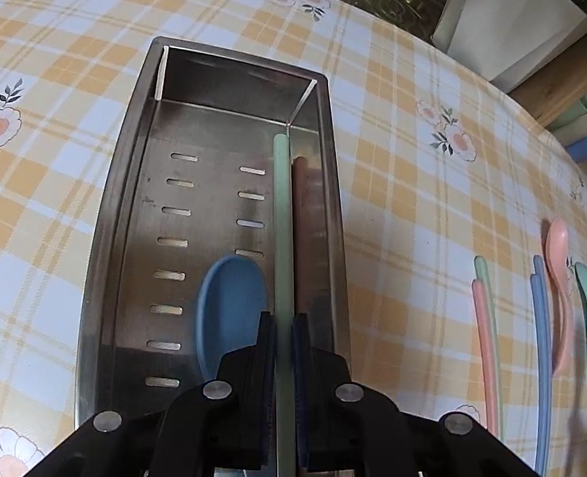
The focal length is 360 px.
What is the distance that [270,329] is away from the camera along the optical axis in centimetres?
10.7

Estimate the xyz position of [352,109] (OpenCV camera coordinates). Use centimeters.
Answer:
(4.4, -9.4, 24.6)

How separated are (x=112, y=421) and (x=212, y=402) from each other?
2.3 centimetres

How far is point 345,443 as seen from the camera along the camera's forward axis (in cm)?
6.4

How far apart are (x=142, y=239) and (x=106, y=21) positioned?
0.590 ft

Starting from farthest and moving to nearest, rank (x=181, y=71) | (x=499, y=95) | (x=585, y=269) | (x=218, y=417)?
(x=499, y=95), (x=585, y=269), (x=181, y=71), (x=218, y=417)

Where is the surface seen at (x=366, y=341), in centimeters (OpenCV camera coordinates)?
(3.8, 5.5, 18.0)

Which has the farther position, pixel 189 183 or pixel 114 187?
pixel 189 183

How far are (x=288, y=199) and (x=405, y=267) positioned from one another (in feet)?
0.304

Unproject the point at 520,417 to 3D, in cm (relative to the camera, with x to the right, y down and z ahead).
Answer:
(16.9, 13.3, 20.0)

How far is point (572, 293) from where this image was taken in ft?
0.926

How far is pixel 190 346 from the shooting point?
147 millimetres

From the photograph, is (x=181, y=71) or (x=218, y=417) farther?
(x=181, y=71)

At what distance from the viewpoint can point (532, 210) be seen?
29.7 centimetres

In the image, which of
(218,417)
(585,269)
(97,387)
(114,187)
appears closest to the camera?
(218,417)

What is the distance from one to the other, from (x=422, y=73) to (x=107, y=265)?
32.4cm

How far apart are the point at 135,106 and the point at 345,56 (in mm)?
202

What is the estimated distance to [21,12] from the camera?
0.576 ft

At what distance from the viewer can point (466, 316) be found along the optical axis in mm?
212

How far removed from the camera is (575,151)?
0.454 meters

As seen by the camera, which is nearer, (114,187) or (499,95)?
(114,187)

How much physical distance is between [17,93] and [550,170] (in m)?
0.518

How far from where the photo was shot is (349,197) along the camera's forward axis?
0.212 metres
